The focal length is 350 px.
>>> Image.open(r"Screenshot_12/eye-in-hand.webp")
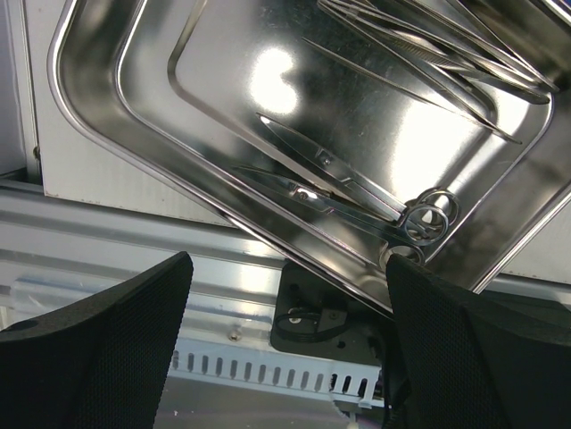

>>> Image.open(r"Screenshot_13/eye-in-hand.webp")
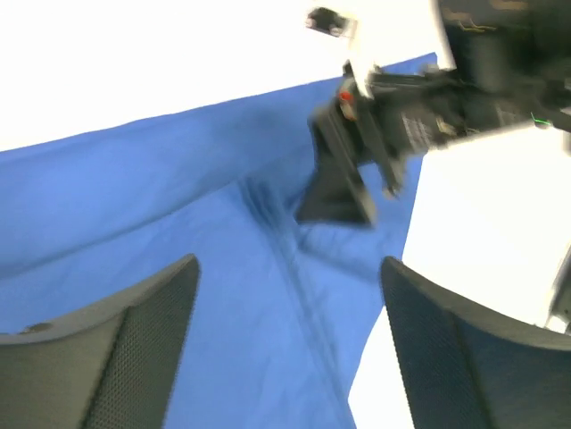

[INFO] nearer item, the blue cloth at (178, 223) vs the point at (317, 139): The point at (317, 139).
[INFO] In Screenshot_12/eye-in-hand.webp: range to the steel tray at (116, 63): 186 mm.
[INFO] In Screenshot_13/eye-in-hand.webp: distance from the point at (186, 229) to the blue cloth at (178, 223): 12 mm.
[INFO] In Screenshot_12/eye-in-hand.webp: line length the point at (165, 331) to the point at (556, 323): 259 mm.
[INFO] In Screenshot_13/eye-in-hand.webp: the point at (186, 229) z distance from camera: 411 mm.
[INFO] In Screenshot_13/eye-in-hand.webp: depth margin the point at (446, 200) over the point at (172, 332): 365 mm.
